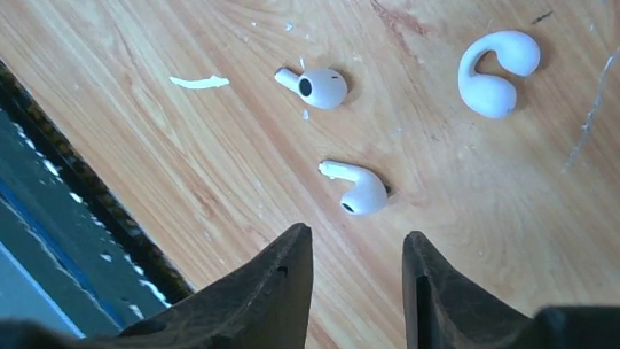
**Please say whether the earbud at 486,91 lies to the right of the robot's hand.**
Yes.

**Along the gripper's pointing direction, how far is the fingertip plane from the earbud at 486,91? Answer in centimeters. Roughly is fine. Digits only.**
4

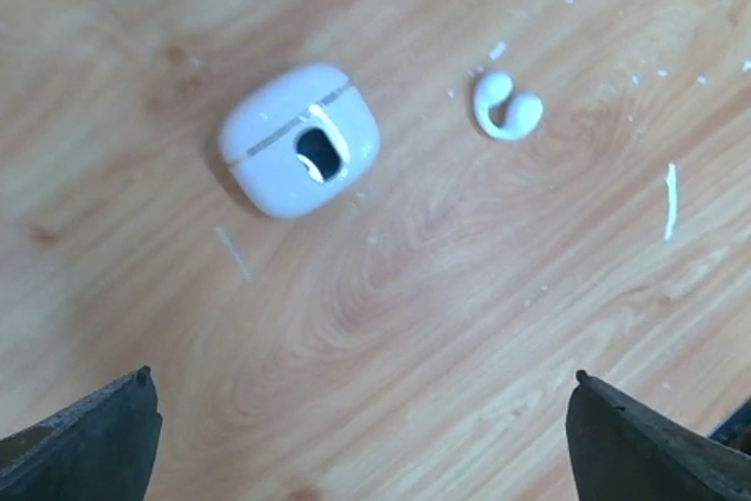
**Please say whether the cream charging case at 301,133 lies to the right of the robot's hand.**
No.

**Along the gripper's pointing direction, how far is the fingertip plane from the cream charging case? Answer in centimeters. Roughly is fine. Digits only.**
12

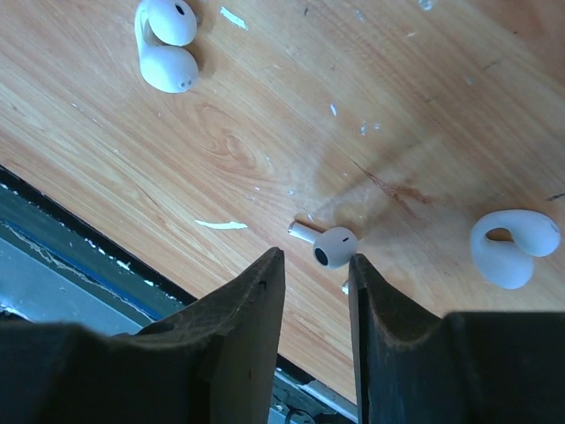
**Please say whether the earbud at 501,258 lies to the right of the robot's hand.**
Yes.

